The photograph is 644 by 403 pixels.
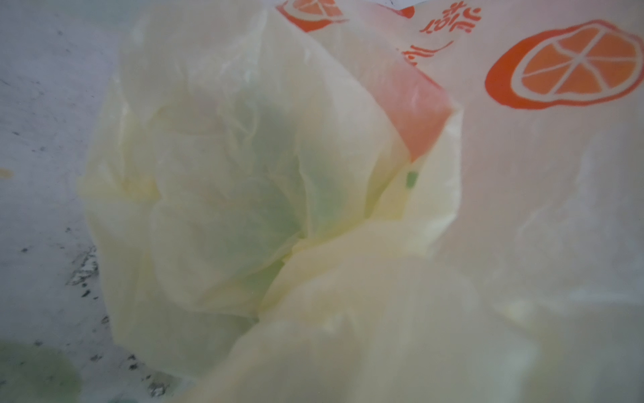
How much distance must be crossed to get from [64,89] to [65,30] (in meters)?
0.030

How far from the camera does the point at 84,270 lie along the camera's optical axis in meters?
0.106

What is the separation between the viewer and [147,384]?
114 millimetres

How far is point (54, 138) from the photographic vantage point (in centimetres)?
10.6

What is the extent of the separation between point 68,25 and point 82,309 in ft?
0.433

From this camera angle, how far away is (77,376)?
0.332 ft

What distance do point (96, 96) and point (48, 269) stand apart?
80mm

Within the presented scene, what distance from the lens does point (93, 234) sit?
0.362ft

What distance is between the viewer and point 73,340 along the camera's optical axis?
102 mm

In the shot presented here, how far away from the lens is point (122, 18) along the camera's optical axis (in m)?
0.127

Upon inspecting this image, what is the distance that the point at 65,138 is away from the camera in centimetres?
10.8

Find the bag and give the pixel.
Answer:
[244,167]

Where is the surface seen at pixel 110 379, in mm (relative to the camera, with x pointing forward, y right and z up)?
(107, -97, -82)

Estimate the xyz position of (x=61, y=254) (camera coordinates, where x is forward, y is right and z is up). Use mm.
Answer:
(103, -116, -26)

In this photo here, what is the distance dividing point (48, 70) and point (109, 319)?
116 millimetres
